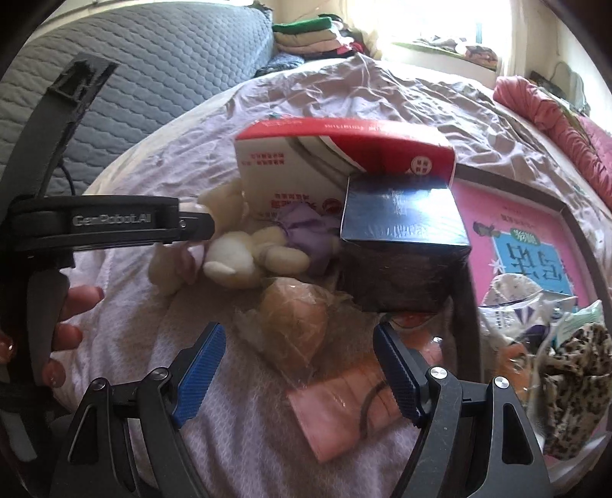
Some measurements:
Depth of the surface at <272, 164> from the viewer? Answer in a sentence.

Along the camera's viewing axis, the surface at <272, 164> is 0.17 meters out.

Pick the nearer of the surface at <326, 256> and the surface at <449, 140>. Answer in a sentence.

The surface at <326, 256> and the surface at <449, 140> differ in depth, and the closer of them is the surface at <326, 256>.

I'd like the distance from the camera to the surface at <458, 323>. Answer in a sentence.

The surface at <458, 323> is at a depth of 0.13 meters.

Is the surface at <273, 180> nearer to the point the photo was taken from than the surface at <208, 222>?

nope

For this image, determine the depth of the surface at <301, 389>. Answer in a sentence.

The surface at <301, 389> is at a depth of 0.11 meters.

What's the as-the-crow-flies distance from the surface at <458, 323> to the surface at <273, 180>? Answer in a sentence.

The actual distance between the surface at <458, 323> and the surface at <273, 180> is close to 0.18 meters.

